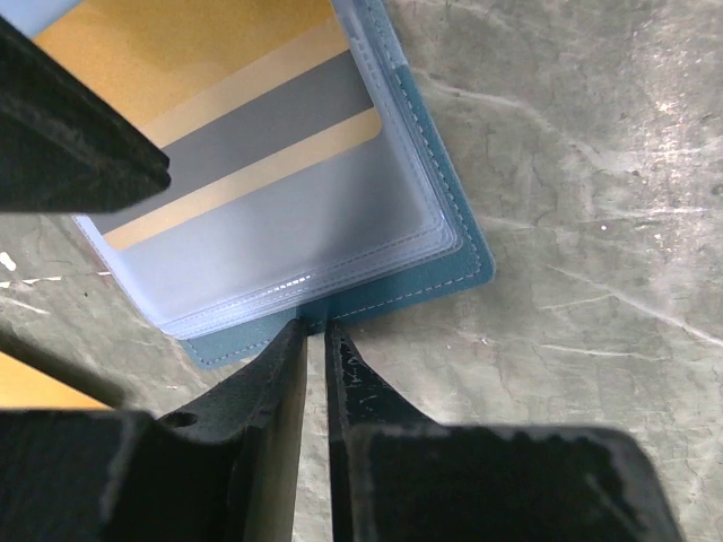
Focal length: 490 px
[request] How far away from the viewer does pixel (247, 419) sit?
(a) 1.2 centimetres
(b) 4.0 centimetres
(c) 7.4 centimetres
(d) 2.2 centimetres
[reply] (c) 7.4 centimetres
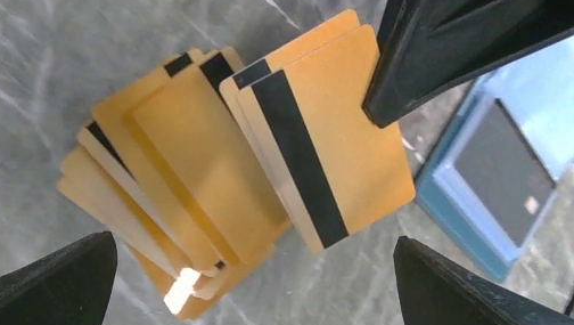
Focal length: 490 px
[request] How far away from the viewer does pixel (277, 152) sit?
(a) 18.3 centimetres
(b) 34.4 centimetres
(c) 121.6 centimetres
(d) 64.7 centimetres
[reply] (a) 18.3 centimetres
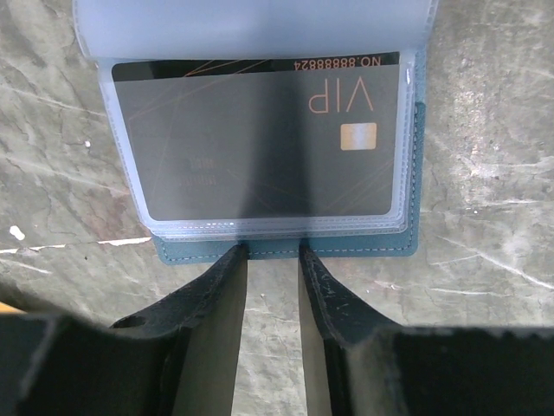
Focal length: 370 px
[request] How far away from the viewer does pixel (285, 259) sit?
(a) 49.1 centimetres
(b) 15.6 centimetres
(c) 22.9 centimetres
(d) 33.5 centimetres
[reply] (b) 15.6 centimetres
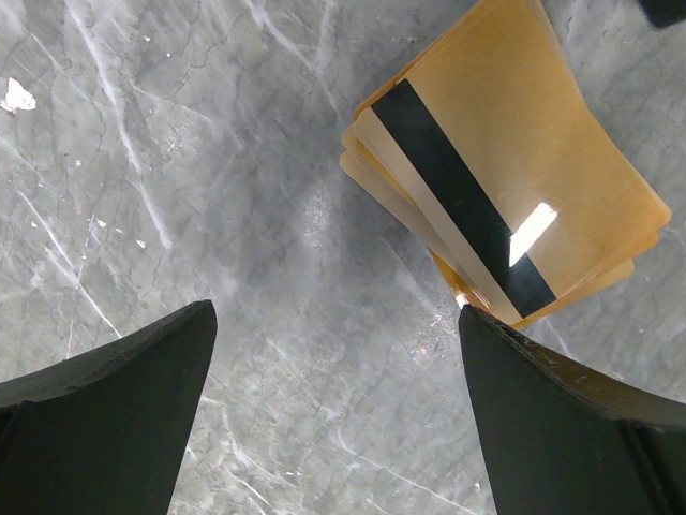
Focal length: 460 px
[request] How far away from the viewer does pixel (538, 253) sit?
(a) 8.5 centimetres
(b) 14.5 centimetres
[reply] (b) 14.5 centimetres
